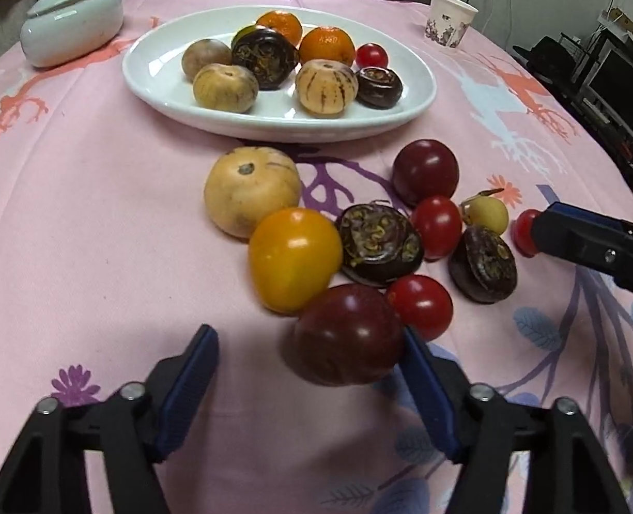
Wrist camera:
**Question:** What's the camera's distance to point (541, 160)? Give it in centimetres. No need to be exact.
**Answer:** 25cm.

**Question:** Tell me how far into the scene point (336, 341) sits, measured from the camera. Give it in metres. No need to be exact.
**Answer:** 0.10m.

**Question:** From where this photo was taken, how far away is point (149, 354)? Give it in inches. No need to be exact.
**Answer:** 4in.

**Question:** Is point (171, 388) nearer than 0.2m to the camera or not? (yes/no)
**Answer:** Yes.

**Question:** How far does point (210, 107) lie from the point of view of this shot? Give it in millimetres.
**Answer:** 171mm.

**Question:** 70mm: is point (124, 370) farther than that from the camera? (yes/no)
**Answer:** Yes.

